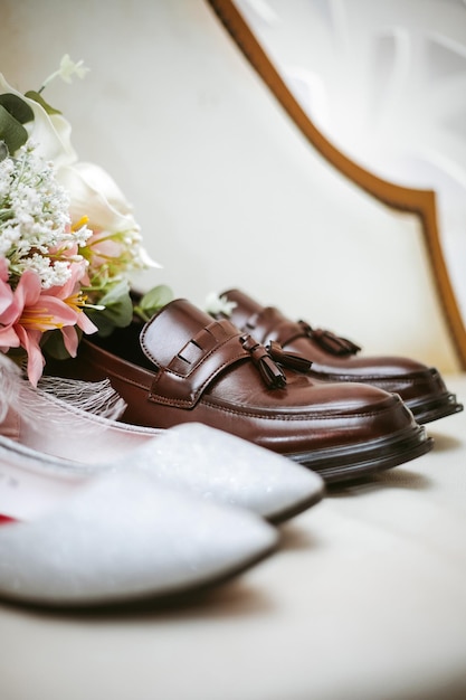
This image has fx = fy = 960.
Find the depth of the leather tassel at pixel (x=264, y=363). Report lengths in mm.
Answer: The camera sees the leather tassel at pixel (x=264, y=363) at a depth of 613 millimetres.
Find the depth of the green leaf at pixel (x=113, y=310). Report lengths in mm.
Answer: The camera sees the green leaf at pixel (x=113, y=310) at a depth of 690 millimetres.
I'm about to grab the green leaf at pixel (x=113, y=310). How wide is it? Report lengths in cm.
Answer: The green leaf at pixel (x=113, y=310) has a width of 2.7 centimetres.
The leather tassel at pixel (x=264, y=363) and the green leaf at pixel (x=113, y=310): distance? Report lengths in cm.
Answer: Straight-line distance, the leather tassel at pixel (x=264, y=363) to the green leaf at pixel (x=113, y=310): 13.6 centimetres.
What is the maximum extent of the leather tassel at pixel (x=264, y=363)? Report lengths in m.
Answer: End to end, the leather tassel at pixel (x=264, y=363) spans about 0.041 metres.
